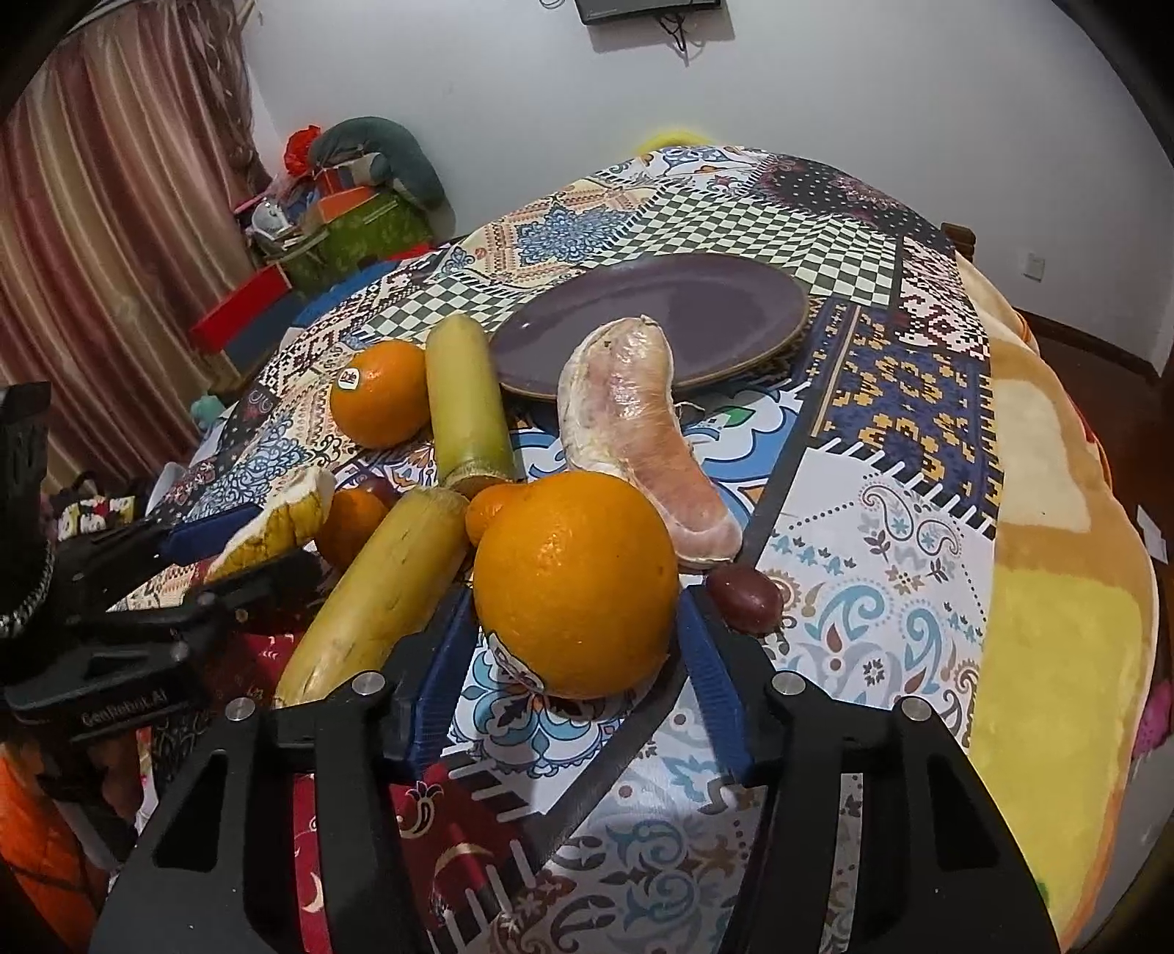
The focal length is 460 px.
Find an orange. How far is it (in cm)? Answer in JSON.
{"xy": [577, 584], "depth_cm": 9.8}
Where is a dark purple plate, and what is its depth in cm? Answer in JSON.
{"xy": [727, 312], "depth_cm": 24.5}
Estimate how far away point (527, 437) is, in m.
0.222
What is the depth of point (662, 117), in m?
0.989
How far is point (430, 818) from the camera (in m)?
0.099
